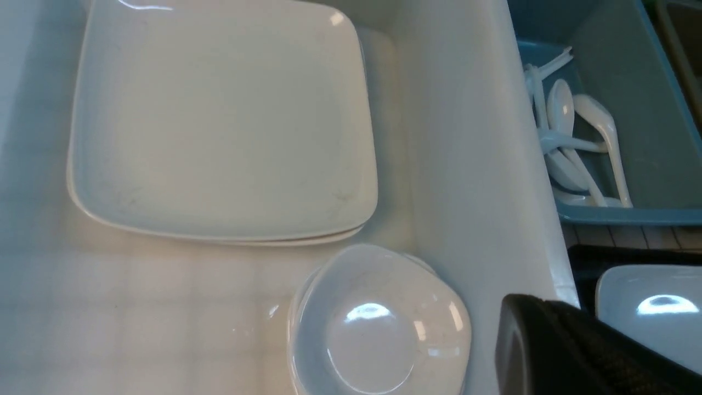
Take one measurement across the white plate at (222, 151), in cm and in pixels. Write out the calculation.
Real span: about 24.0 cm
Edge pixels: (73, 120), (370, 120)
Span in pixels = 370 - 73 = 297 px
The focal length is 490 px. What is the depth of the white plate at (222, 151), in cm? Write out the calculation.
Distance = focal length * real span / span in pixels = 490 * 24.0 / 297 = 39.6 cm
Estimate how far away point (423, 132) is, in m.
0.460
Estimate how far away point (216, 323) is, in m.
0.369
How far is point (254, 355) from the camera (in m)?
0.367
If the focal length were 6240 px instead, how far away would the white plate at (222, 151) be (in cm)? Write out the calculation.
Distance = focal length * real span / span in pixels = 6240 * 24.0 / 297 = 504.2 cm
